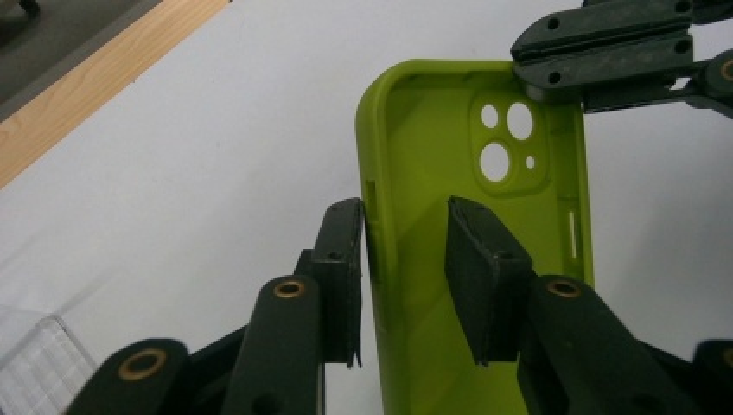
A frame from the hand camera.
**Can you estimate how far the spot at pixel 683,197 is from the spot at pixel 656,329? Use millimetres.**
87 mm

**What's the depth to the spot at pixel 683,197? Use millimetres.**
231 mm

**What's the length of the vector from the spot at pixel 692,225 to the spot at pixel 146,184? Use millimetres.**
367 mm

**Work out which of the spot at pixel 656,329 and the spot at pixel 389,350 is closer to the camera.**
the spot at pixel 389,350

